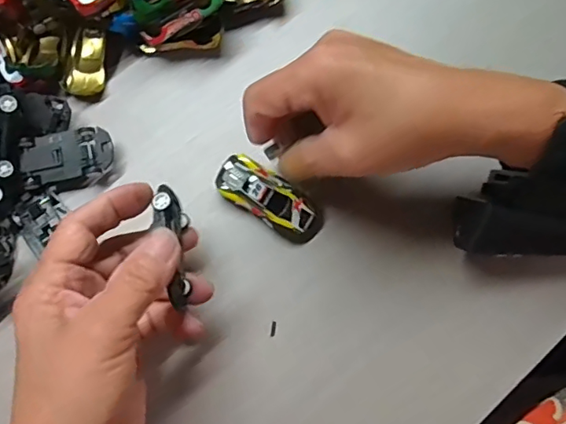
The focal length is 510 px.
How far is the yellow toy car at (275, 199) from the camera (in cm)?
30.5
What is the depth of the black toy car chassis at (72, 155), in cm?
31.8
